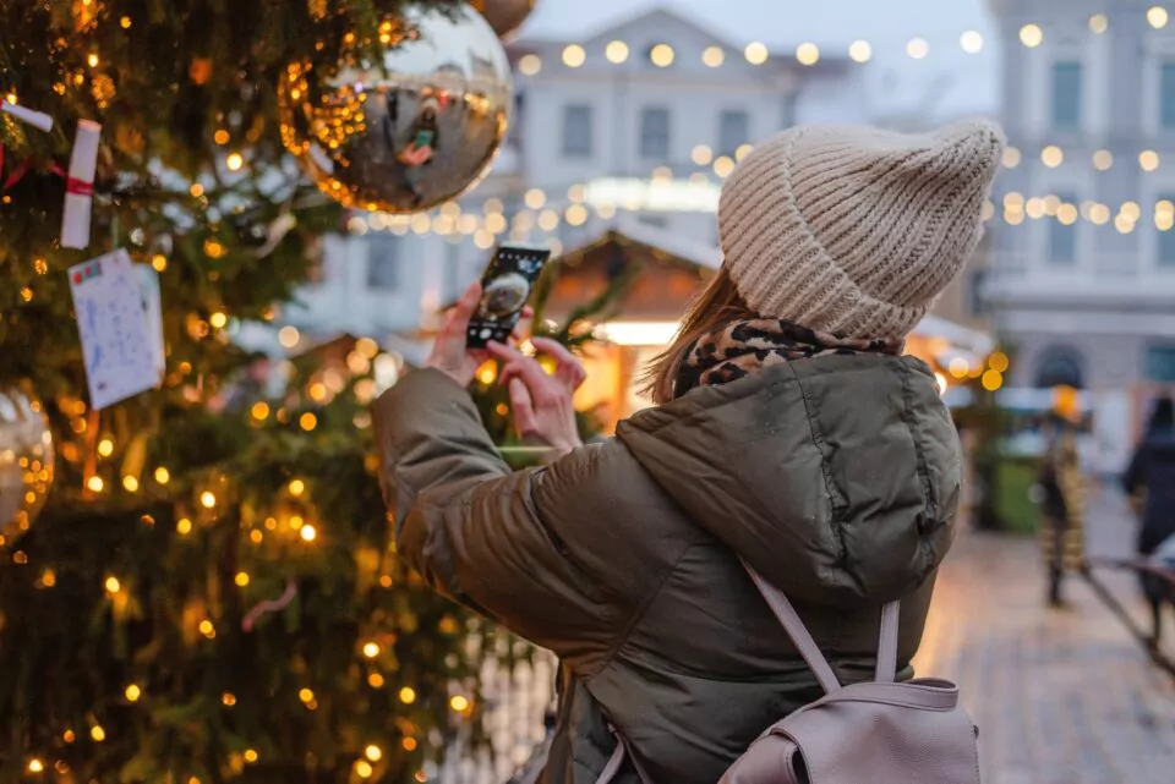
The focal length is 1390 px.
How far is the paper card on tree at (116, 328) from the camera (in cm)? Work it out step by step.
Endpoints: (109, 252), (134, 395)
Physical size ≈ 25.6 cm
Apparent size = √((134 − 109)² + (395 − 252)²) = 145 px
Distance = focal length × physical size / apparent size = 1390 × 25.6 / 145 = 245.4 cm
